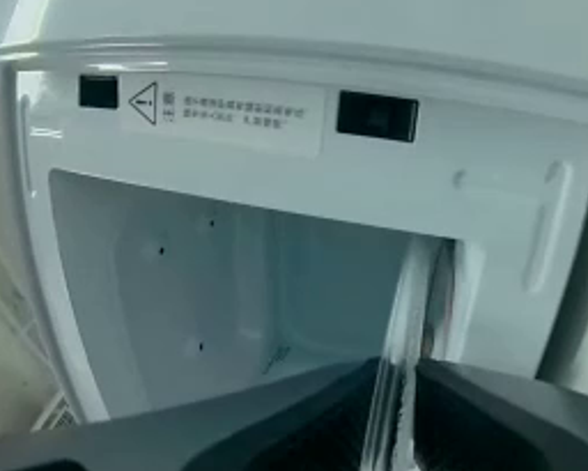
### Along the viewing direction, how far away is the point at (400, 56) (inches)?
2 in

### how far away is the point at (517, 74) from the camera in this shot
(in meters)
0.05 m

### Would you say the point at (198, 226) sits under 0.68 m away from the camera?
yep

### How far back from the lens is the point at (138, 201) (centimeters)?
20 cm

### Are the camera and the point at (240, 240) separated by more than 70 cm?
nope

